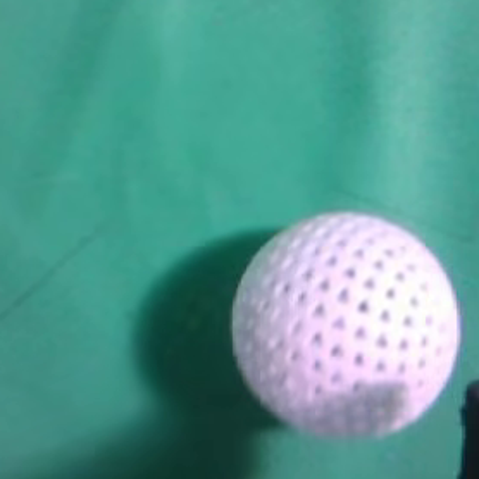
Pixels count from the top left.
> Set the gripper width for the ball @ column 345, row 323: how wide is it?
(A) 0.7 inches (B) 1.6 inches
(B) 1.6 inches
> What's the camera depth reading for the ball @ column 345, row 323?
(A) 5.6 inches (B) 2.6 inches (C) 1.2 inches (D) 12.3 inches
(A) 5.6 inches
